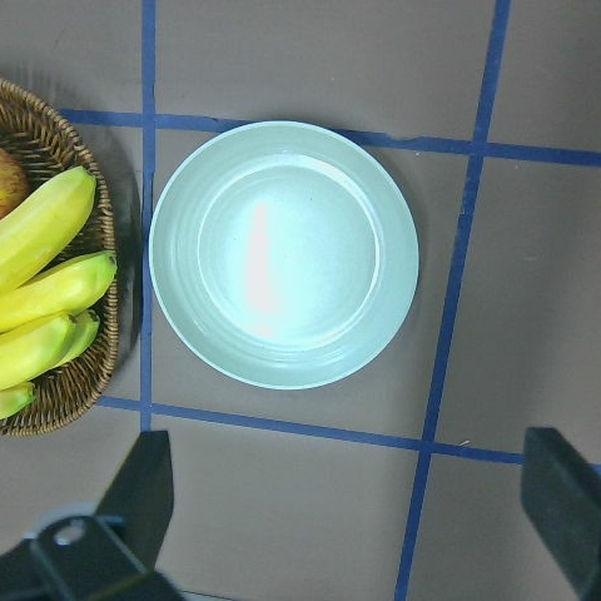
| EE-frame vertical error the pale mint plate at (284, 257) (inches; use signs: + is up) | 0.4 |
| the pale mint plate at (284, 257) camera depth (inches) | 17.3 |
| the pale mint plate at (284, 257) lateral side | left |
